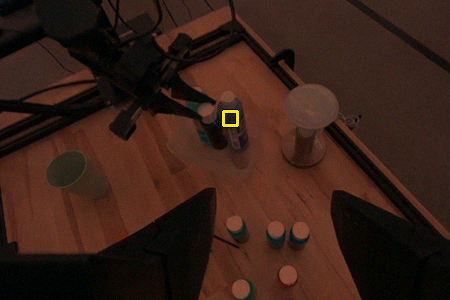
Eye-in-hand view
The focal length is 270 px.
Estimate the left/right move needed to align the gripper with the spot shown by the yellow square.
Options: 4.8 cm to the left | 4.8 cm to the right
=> 4.8 cm to the left
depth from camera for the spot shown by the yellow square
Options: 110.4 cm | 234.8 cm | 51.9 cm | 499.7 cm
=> 51.9 cm
